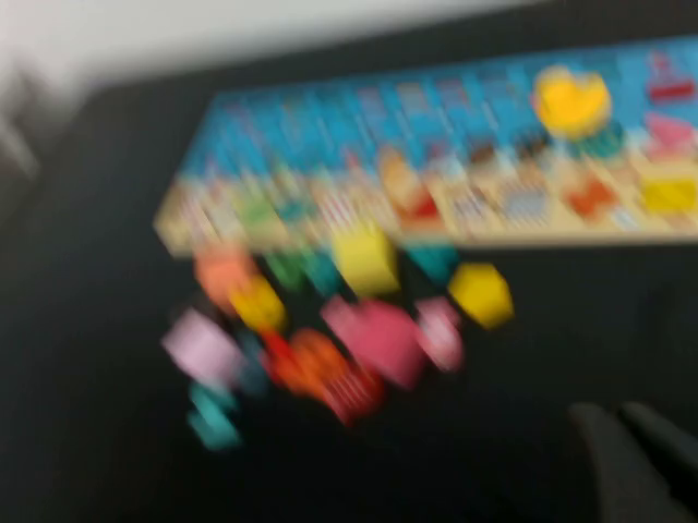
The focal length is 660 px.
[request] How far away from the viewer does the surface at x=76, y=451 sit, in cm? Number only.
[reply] 49.2
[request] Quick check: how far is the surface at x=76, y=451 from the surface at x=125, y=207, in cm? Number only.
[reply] 24.3
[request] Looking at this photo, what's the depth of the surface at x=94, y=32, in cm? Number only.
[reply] 80.7
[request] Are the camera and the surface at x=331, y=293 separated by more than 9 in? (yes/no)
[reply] yes
